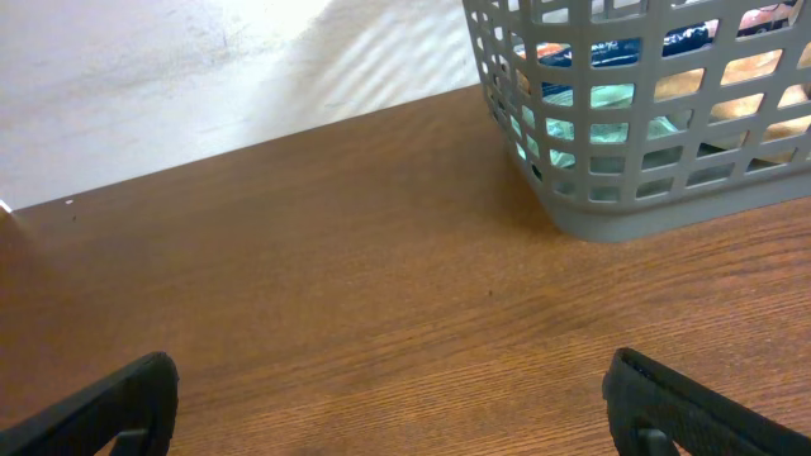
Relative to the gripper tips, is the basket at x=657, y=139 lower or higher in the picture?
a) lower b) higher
b)
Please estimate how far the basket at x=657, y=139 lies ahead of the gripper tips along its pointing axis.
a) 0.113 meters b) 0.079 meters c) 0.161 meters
c)
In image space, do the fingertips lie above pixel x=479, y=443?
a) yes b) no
a)
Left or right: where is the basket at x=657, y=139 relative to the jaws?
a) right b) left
a)
